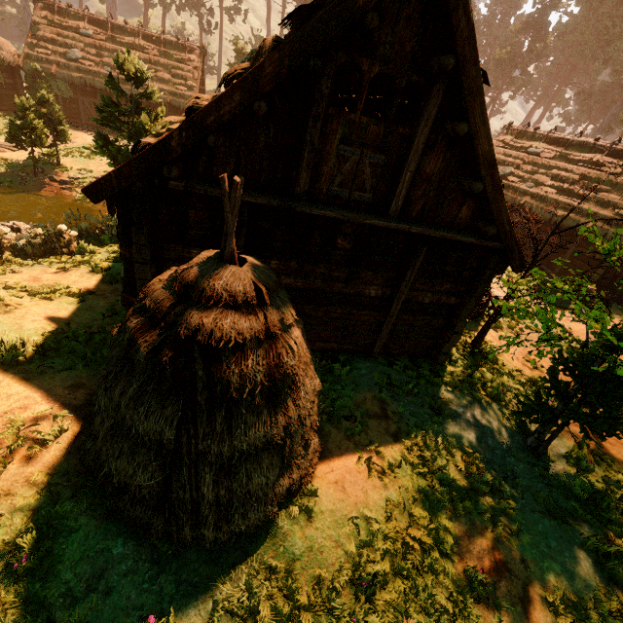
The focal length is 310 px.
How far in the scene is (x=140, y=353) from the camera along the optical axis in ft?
10.6

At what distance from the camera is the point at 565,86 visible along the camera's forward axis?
52.8 m

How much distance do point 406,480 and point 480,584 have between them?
1.68 meters

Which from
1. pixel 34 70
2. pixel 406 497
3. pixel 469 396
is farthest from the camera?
pixel 34 70

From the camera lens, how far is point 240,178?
10.6 feet

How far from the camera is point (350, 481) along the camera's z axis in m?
5.18

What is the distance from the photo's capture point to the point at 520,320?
13.1m

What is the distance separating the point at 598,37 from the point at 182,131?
72.3 m

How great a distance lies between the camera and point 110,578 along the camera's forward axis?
11.6 feet

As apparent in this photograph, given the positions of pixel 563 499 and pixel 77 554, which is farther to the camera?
pixel 563 499

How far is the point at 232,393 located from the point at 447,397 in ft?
21.4

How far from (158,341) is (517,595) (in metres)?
6.41

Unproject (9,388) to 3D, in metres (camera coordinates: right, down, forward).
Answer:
(-4.62, 1.18, 4.76)

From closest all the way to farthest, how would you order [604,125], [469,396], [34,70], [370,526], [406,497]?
[370,526] → [406,497] → [469,396] → [34,70] → [604,125]

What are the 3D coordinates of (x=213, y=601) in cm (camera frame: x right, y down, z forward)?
(-116, 344, 371)

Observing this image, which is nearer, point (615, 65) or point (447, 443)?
point (447, 443)

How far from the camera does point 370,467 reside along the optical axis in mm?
5562

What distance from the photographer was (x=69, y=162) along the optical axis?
759 inches

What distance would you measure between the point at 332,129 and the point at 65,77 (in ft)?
101

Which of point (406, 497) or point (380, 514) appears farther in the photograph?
point (406, 497)

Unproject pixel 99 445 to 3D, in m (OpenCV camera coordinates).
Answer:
(-2.56, 1.62, 3.77)

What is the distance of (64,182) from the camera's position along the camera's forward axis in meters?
17.2

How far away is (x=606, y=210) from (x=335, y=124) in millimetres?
20706
